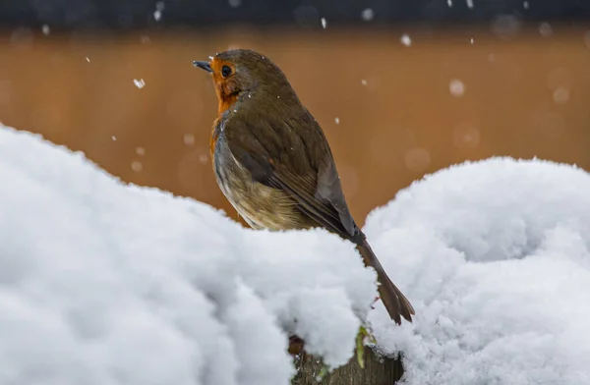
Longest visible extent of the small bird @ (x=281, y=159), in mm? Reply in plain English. Taking its longest dimension, the small bird @ (x=281, y=159) measures about 128 mm.
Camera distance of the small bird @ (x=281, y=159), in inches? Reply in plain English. The small bird @ (x=281, y=159) lies at roughly 19.4 in from the camera.
